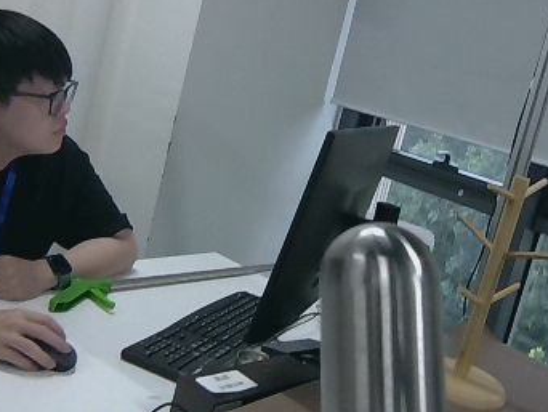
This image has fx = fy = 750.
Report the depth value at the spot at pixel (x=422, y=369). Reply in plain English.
The z-distance from the camera to the spot at pixel (x=422, y=369) is 0.14 meters.
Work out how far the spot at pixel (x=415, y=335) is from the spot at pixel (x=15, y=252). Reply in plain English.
Straight-line distance, the spot at pixel (x=415, y=335) to the spot at pixel (x=15, y=252): 1.43 meters.
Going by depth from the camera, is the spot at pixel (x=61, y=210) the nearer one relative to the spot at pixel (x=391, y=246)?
no
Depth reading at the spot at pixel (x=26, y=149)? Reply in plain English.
The estimated depth of the spot at pixel (x=26, y=149) from the camera is 1.33 meters.
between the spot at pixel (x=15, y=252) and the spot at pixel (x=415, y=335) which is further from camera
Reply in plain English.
Of the spot at pixel (x=15, y=252) and the spot at pixel (x=415, y=335), the more remote from the camera is the spot at pixel (x=15, y=252).
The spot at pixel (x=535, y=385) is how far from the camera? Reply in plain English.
In this image, the depth of the spot at pixel (x=535, y=385) is roughly 1.22 meters.
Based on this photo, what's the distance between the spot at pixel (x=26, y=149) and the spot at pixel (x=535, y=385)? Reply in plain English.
The straight-line distance between the spot at pixel (x=26, y=149) and the spot at pixel (x=535, y=385) is 0.96 meters.
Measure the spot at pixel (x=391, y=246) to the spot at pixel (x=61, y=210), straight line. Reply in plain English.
Taking depth into account, the spot at pixel (x=391, y=246) and the spot at pixel (x=61, y=210) are 1.44 meters apart.
